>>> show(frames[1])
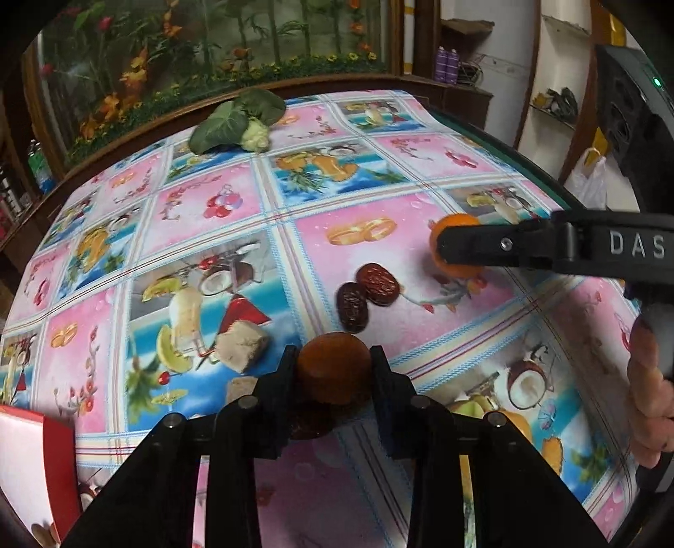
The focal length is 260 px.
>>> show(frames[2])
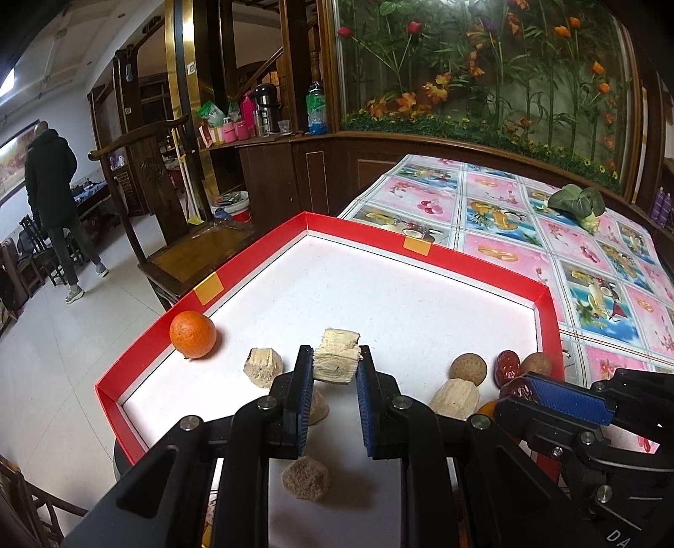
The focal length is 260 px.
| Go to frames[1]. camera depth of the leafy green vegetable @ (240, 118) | 10.3 inches |
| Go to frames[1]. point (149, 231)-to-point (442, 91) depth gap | 28.9 inches |
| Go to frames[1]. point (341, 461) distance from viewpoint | 3.8 inches |
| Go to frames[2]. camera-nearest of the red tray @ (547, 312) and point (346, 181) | The red tray @ (547, 312) |
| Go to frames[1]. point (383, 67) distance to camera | 36.9 inches |
